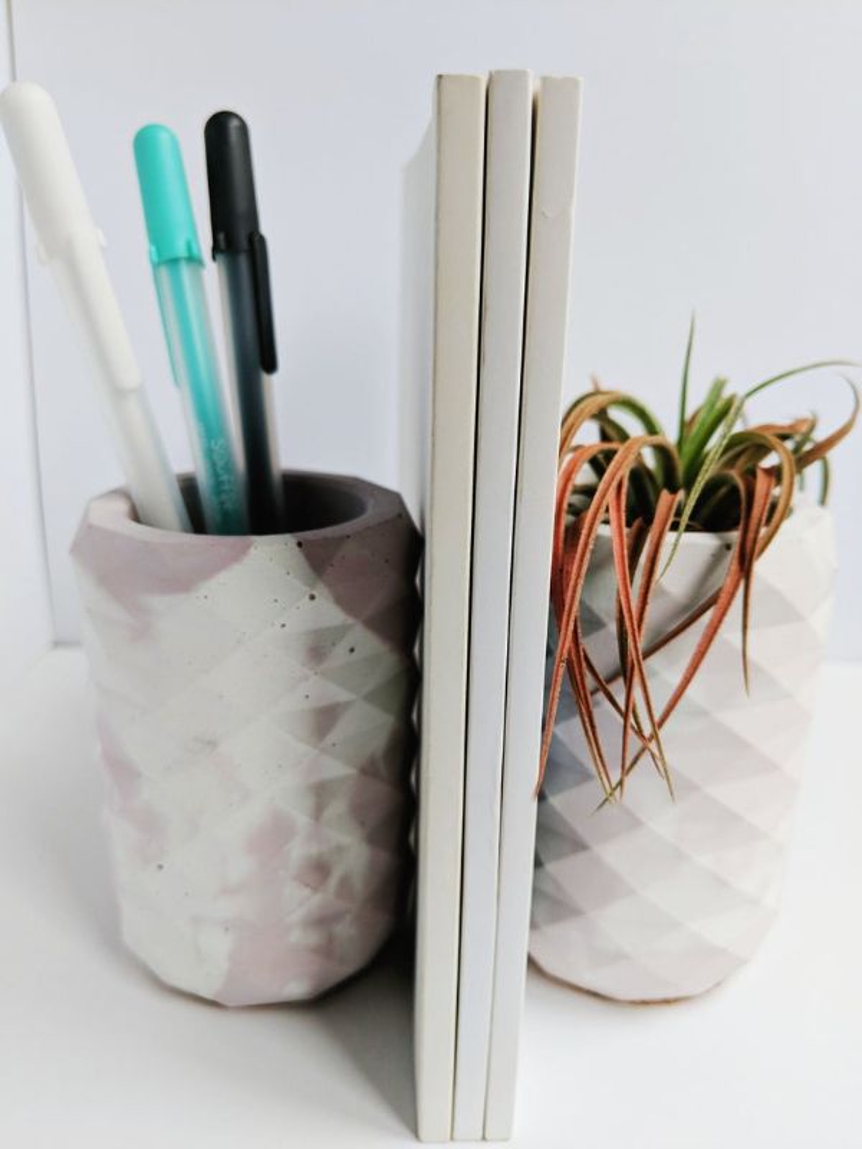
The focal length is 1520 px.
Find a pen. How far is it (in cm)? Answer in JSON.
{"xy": [244, 308], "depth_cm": 32.5}
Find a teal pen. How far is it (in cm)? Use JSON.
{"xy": [190, 328], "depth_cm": 32.4}
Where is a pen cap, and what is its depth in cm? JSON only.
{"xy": [230, 183], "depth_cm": 31.0}
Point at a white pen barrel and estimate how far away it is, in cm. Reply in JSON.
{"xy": [119, 385], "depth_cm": 31.5}
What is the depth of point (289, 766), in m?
0.32
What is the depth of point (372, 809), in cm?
33.2
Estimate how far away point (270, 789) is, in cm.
31.7
